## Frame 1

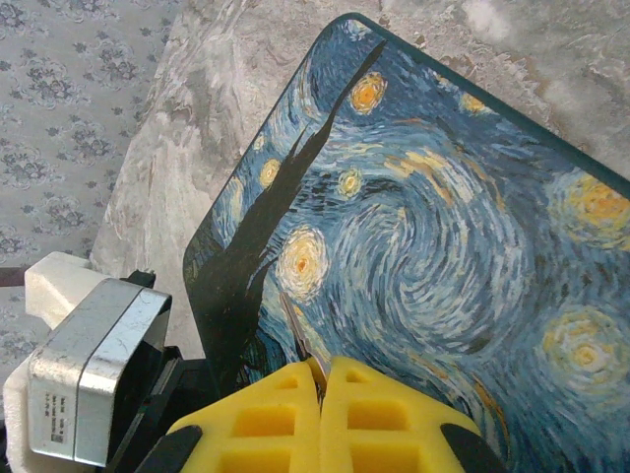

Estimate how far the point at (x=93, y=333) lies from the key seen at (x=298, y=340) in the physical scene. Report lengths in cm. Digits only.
5.8
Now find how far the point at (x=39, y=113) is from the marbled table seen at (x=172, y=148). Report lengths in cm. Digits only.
24.0
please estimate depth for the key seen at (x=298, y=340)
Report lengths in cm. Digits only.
11.6
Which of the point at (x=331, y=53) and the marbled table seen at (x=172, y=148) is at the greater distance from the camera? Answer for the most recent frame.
marbled table seen at (x=172, y=148)
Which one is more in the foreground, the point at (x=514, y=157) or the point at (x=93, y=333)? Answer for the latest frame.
point at (x=514, y=157)
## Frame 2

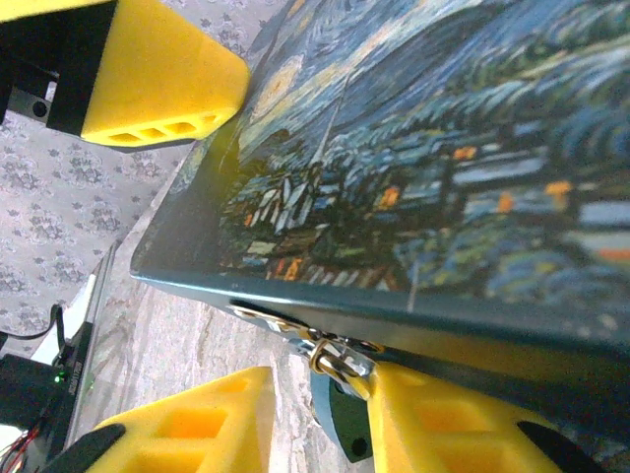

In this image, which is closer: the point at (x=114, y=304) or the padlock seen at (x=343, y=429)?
padlock seen at (x=343, y=429)
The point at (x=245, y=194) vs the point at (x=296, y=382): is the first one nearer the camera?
yes
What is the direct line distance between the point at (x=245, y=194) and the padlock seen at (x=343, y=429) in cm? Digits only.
7.3
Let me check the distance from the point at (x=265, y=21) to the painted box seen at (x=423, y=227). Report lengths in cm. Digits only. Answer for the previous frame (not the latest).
29.5
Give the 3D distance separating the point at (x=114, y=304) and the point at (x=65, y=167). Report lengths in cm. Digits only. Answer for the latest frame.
28.2
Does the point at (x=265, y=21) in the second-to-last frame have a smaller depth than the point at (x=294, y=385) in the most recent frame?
no
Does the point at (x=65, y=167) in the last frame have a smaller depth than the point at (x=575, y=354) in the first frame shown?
no
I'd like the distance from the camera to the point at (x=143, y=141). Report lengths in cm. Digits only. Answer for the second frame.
14.7
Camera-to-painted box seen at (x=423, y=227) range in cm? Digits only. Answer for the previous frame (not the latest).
9.5
